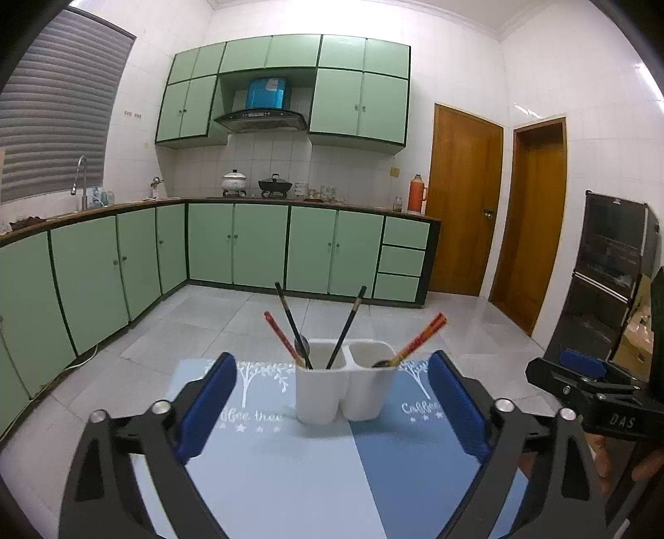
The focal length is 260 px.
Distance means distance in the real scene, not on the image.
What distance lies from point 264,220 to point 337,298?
0.869m

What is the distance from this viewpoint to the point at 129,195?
1.611 meters

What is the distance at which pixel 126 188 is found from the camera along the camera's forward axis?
1561 mm

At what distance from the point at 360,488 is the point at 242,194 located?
2302 millimetres

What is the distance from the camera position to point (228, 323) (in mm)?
1580

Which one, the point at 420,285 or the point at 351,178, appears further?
the point at 351,178

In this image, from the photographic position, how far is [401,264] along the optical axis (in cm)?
200.0

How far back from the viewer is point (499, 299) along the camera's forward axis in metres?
2.490

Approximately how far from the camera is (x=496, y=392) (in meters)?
1.117

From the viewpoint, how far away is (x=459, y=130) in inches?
81.69

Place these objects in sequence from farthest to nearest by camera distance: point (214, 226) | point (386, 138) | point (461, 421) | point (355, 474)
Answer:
point (214, 226)
point (386, 138)
point (355, 474)
point (461, 421)

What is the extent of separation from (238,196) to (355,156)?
115.0 centimetres

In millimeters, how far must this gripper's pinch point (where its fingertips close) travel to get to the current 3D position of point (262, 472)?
274

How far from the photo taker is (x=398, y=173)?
89.21 inches

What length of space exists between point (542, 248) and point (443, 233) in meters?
1.094

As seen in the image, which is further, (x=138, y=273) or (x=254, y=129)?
(x=254, y=129)

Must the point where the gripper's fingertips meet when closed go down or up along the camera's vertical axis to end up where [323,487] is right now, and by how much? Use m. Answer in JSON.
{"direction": "down", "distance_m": 0.234}

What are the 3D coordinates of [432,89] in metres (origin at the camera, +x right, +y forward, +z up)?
(1.046, 1.935, 2.003)

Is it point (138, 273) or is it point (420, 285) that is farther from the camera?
point (420, 285)

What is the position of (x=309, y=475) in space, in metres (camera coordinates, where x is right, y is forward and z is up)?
(-0.030, 0.270, -0.261)

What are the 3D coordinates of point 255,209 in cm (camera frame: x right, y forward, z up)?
(-60.5, 188.7, 57.3)

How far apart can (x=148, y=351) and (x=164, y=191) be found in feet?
5.890

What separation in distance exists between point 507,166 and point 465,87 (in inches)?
39.58

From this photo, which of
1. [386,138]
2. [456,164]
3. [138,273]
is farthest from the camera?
[456,164]

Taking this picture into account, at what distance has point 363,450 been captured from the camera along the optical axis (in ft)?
1.049

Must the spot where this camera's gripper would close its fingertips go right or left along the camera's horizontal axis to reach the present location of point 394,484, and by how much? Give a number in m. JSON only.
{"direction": "right", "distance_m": 0.087}

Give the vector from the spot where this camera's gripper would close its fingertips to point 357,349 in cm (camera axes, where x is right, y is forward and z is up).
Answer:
(4.1, 26.0, -7.2)
